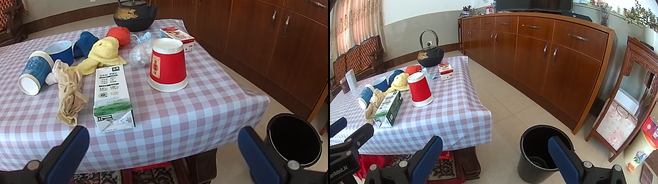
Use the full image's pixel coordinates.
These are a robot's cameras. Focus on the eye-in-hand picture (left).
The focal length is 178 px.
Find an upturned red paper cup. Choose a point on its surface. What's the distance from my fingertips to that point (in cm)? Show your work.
Where the fingertips would meet: at (161, 123), depth ~ 13.1 cm
Upturned red paper cup: at (168, 65), depth ~ 29.4 cm
Ahead = object depth - fingertip depth = 29.4 - 13.1 = 16.3 cm
Right of the fingertips ~ 1.0 cm
Down from the fingertips ~ -5.4 cm
Total distance = sqrt(ahead**2 + right**2 + down**2) = sqrt(16.3**2 + 1.0**2 + (-5.4)**2) = 17.2 cm
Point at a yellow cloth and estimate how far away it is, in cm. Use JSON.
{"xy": [106, 55], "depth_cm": 37.9}
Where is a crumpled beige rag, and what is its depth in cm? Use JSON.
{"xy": [69, 95], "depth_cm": 24.8}
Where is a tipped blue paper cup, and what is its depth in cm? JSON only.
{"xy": [35, 73], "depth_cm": 29.5}
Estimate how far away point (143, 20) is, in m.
0.55
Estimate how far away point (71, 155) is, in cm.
7.8
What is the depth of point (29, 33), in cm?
213.5
